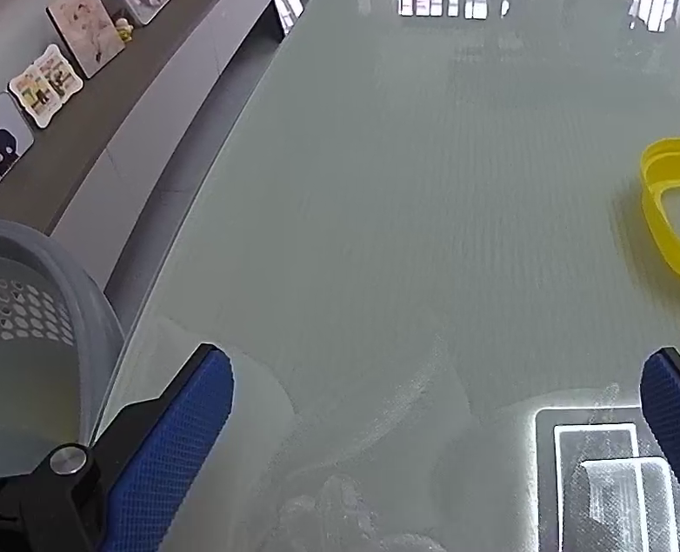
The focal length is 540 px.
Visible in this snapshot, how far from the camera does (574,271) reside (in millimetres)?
176

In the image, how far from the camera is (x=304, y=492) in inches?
5.55

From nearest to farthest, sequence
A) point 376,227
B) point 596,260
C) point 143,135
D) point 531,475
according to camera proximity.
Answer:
1. point 531,475
2. point 596,260
3. point 376,227
4. point 143,135

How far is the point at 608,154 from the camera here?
212 millimetres

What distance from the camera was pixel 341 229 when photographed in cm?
20.1

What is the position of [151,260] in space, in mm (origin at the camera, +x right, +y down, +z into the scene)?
(-445, -26, 1202)

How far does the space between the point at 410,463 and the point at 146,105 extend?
105.6 cm

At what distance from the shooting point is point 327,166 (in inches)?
8.88

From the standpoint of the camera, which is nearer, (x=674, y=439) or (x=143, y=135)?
(x=674, y=439)

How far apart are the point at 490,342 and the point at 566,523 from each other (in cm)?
6.3

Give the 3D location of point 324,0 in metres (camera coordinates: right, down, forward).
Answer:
(-0.017, -0.193, 0.343)

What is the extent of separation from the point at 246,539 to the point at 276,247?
10.6cm

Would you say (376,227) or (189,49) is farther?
(189,49)

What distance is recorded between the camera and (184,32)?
1.15m

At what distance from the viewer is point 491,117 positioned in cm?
23.7

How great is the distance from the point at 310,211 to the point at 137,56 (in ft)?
3.61

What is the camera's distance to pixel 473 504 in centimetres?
13.3

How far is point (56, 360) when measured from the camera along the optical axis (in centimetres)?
32.0

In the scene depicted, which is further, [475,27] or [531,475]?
[475,27]

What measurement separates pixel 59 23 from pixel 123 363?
110.3 cm

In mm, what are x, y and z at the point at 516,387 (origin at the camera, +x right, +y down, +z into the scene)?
(52, 35, 153)

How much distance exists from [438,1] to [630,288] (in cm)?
25.6

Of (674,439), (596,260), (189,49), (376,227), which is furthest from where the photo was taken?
(189,49)
